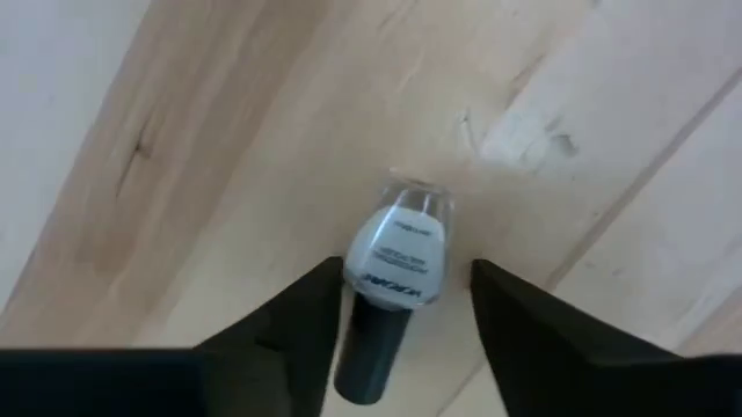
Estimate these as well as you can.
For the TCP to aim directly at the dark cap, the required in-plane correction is 0.01 m left and 0.01 m down.
